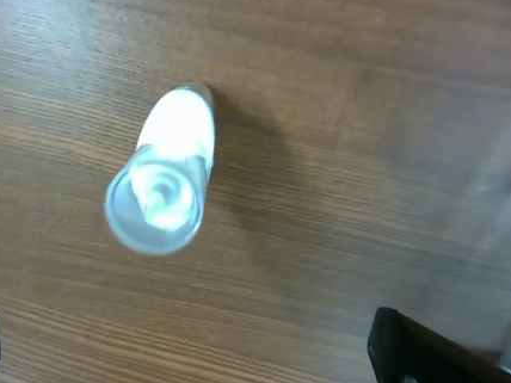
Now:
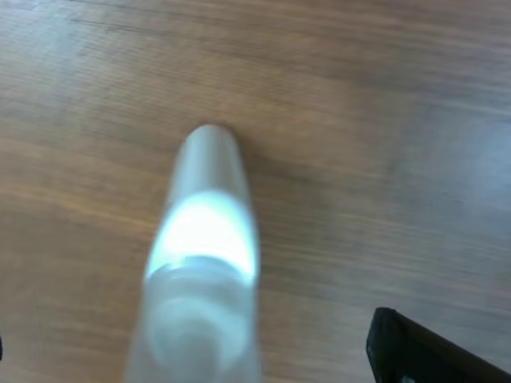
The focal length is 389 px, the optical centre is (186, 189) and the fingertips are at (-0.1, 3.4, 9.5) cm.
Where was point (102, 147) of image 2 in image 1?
[109, 101]
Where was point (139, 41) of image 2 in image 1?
[140, 17]
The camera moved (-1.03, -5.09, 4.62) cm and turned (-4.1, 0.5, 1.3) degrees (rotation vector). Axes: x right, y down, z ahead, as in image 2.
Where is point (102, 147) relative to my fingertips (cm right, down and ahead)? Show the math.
In image 1: (109, 101)
Lens distortion: small
Corrected for the turn = (109, 101) rotated by (4.1, -0.5, -1.3) degrees = (102, 73)
Shift in y = 73 - 147 = -74 px
Pixels from centre = 73 - 189 = -116 px
Depth = (focal length × move down - pixels from centre × move ahead) / shift = (389 × (-5.09) - (-116) × 4.62) / (-74) = (-1980.01 - (-535.92)) / (-74) = -1444.09 / (-74) = 19.5 cm
Right of the camera = (x - centre x) × depth / focal length = (102 - 186) × 19.5 / 389 = -4.2 cm
Down from the camera = (y - centre y) × depth / focal length = (147 - 189) × 19.5 / 389 = -2.1 cm
Offset = (right, down, depth) - fingertips = (-4.2, -2.1, 19.5) - (-0.1, 3.4, 9.5) = (-4.1, -5.5, 10.0) cm
Between the fingers? no
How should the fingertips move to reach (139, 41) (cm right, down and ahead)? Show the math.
In image 1: (140, 17)
Lens distortion: small
Corrected for the turn = (140, 17) rotated by (4.1, -0.5, -1.3) degrees = (131, -16)
Shift in y = -16 - 41 = -57 px
Pixels from centre = -16 - 189 = -205 px
Depth = (focal length × move down - pixels from centre × move ahead) / shift = (389 × (-5.09) - (-205) × 4.62) / (-57) = (-1980.01 - (-947.1)) / (-57) = -1032.91 / (-57) = 18.1 cm
Right of the camera = (x - centre x) × depth / focal length = (139 - 186) × 18.1 / 389 = -2.2 cm
Down from the camera = (y - centre y) × depth / focal length = (41 - 189) × 18.1 / 389 = -6.9 cm
Offset = (right, down, depth) - fingertips = (-2.2, -6.9, 18.1) - (-0.1, 3.4, 9.5) = (-2.1, -10.3, 8.6) cm
Between the fingers? no
